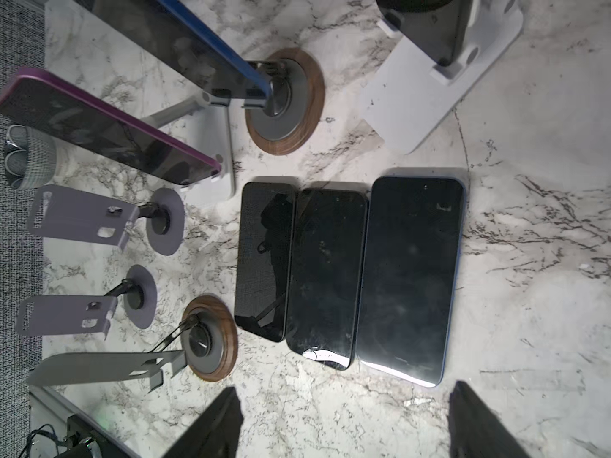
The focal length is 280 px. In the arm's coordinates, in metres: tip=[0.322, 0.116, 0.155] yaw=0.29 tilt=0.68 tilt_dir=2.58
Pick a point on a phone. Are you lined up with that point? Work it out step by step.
Phone: at (331, 212)
Spot straight below the gripper: (415, 317)
Error right in the image ≈ -0.072 m
Error up in the image ≈ 0.079 m
Image right, in the arm's axes = (cos(yaw), sin(yaw)) = (cos(0.29), sin(0.29)) = (0.958, 0.286)
Image up, in the arm's axes = (-sin(yaw), cos(yaw)) = (-0.286, 0.958)
Move = error right × image right + error up × image up = -0.072 × (0.958, 0.286) + 0.079 × (-0.286, 0.958) = (-0.092, 0.055) m
New position = tip + move = (0.322, 0.116) + (-0.092, 0.055) = (0.230, 0.171) m
Length of the move = √((-0.092)² + 0.055²) = 0.107 m
Lined up (within 0.02 m)? 0.107 ≥ 0.02, so no
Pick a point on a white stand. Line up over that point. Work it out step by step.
White stand: at (412, 92)
Spot straight below the gripper: (415, 317)
Error right in the image ≈ 0.000 m
Error up in the image ≈ 0.160 m
Image right, in the arm's axes = (cos(yaw), sin(yaw)) = (cos(0.29), sin(0.29)) = (0.958, 0.286)
Image up, in the arm's axes = (-sin(yaw), cos(yaw)) = (-0.286, 0.958)
Move = error right × image right + error up × image up = 0.000 × (0.958, 0.286) + 0.160 × (-0.286, 0.958) = (-0.046, 0.153) m
New position = tip + move = (0.322, 0.116) + (-0.046, 0.153) = (0.276, 0.269) m
Length of the move = √((-0.046)² + 0.153²) = 0.160 m
Lined up to begin with (within 0.02 m)? 0.160 ≥ 0.02, so no
